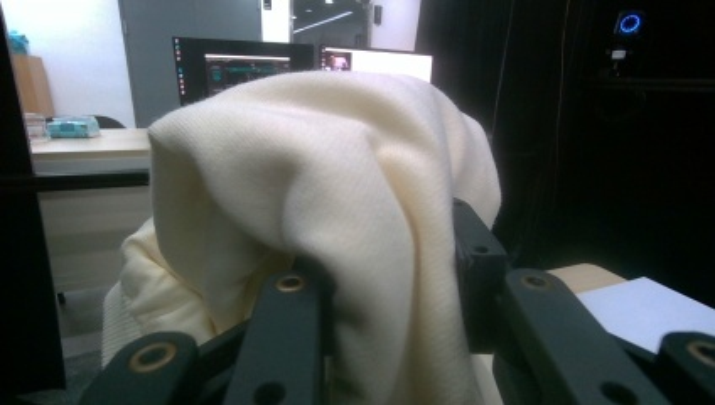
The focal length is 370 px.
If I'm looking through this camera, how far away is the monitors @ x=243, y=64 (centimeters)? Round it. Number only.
152

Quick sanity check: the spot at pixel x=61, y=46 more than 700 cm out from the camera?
no

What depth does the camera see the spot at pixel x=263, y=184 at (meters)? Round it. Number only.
0.08

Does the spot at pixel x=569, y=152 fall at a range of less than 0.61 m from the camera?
no

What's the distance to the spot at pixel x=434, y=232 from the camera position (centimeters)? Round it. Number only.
8

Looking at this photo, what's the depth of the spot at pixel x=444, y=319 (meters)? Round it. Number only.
0.08

